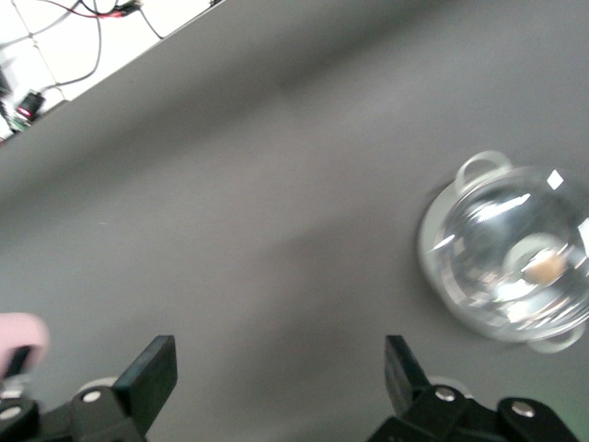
Behind point (290, 44), at a greater camera distance, sits point (135, 295), by 119 mm.
From the camera's viewpoint, the closer of point (551, 141) and point (537, 263) is point (537, 263).
The direct distance between point (290, 44) and point (135, 295) works out to 581 mm.
The 3D distance between point (540, 164) and point (551, 141) comes to 40 mm.
Relative to the camera, point (163, 292) sits at a depth of 732 mm.
